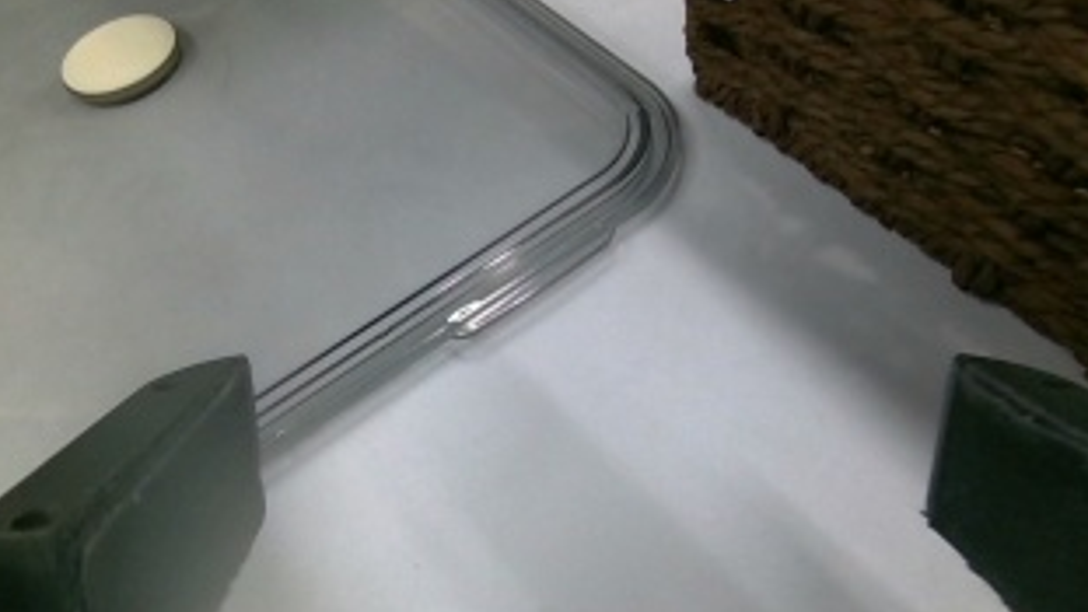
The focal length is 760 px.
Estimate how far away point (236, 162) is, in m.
0.199
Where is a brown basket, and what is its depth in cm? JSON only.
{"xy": [1005, 68], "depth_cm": 11.8}
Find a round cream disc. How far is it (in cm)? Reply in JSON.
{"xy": [117, 68], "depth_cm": 22.1}
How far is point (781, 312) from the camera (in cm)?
15.2
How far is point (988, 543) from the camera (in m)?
0.082
